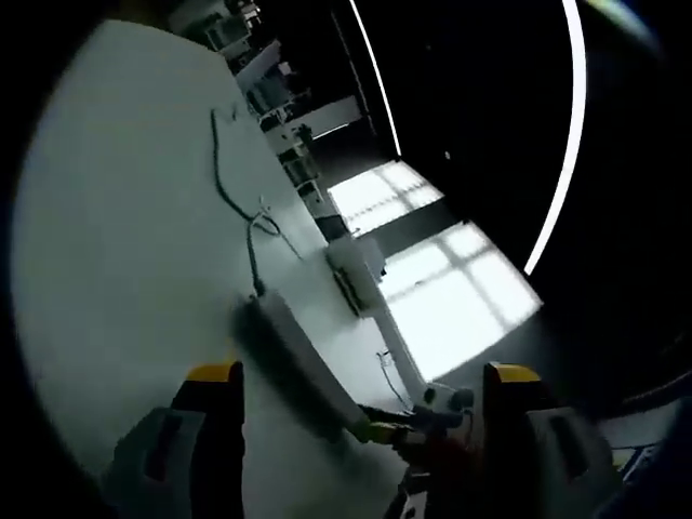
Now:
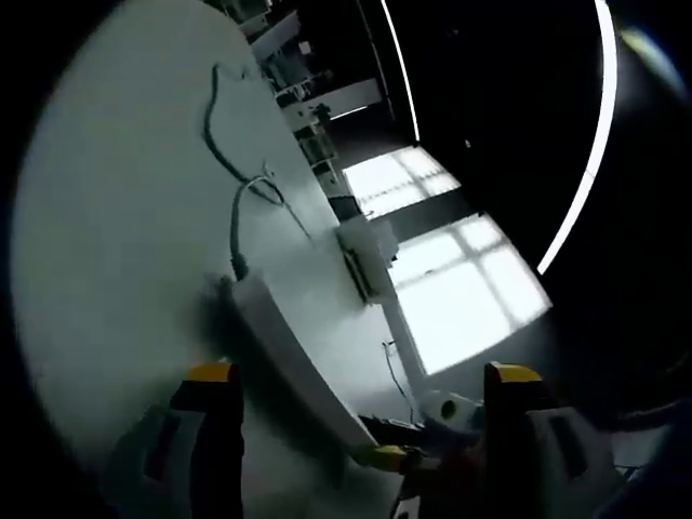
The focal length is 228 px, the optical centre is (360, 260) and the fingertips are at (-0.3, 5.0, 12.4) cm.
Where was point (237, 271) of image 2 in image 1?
[258, 290]
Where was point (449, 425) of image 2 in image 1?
[432, 408]
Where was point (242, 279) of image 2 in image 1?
[263, 295]
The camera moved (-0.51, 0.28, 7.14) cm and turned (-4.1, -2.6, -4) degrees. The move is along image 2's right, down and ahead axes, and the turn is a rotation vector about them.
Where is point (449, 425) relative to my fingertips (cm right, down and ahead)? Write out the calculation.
In image 1: (432, 408)
Lens distortion: too large to triangulate
Estimated depth ≈ 21.2 cm
Right of the camera ≈ 11.1 cm
Down from the camera ≈ 20.6 cm
Offset = (right, down, depth) − fingertips = (11.1, 20.6, 21.2) − (-0.3, 5.0, 12.4) = (11.4, 15.6, 8.8) cm
Between the fingers? no
